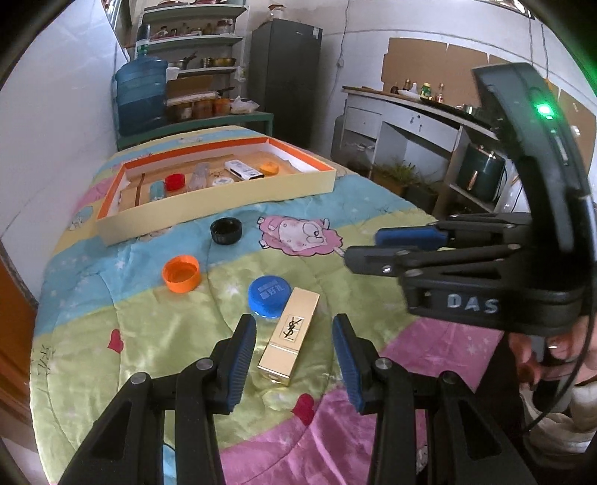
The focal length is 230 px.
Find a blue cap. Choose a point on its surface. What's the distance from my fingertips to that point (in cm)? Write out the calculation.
Where the fingertips would meet: pixel (295, 320), depth: about 13.1 cm
Blue cap: pixel (270, 292), depth: about 14.9 cm
Ahead = object depth - fingertip depth = 14.9 - 13.1 = 1.8 cm
Right of the fingertips: about -1.6 cm
Down from the fingertips: about -1.4 cm
Straight-line distance = sqrt(ahead^2 + right^2 + down^2) = sqrt(1.8^2 + (-1.6)^2 + (-1.4)^2) = 2.8 cm
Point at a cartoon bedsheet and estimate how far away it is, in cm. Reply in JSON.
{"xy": [108, 317], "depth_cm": 12.7}
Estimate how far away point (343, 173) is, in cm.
37.8
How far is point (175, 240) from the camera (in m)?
0.197
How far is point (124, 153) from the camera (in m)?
0.520
